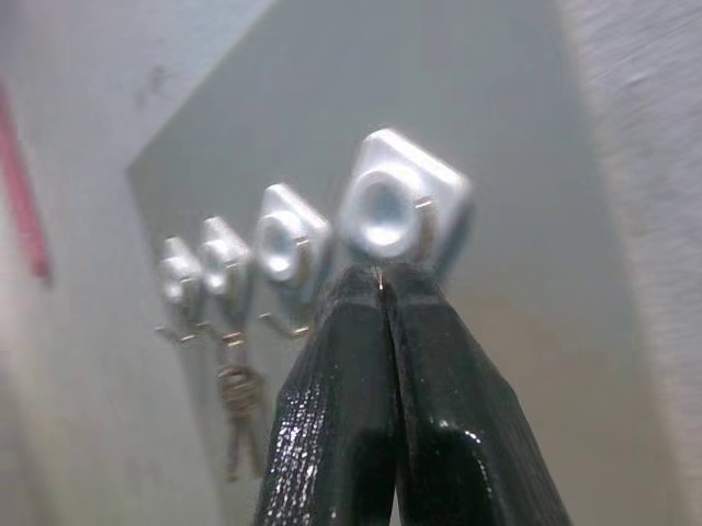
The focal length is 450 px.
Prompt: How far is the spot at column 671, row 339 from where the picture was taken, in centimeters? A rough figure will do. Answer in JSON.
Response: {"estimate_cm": 10}

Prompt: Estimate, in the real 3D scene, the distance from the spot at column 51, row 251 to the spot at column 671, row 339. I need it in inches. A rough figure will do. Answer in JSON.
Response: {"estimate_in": 27}

